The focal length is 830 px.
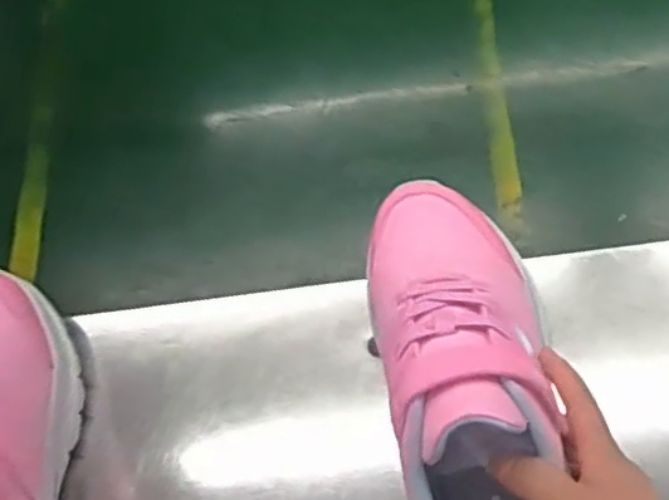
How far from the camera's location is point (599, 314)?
93.7 cm

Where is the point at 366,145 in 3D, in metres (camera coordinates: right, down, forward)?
(0.026, -0.076, 0.614)

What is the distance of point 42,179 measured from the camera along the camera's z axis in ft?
2.213

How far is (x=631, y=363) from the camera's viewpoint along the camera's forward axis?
946mm

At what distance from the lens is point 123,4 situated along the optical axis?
26.69 inches

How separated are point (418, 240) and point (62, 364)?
0.229m

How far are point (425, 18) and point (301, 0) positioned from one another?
0.500 ft

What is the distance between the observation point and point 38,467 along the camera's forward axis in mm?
501

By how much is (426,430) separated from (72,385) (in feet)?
0.846

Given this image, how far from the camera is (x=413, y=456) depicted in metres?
0.393

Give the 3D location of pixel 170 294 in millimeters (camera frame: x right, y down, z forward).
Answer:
(-109, 32, 620)

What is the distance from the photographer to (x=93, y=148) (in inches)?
27.86

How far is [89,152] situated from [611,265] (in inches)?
21.63

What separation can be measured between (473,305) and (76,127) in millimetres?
384

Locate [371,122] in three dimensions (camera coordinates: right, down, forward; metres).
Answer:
(0.029, -0.092, 0.609)

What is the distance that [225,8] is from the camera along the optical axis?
2.473ft

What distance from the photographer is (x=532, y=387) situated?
0.389 meters
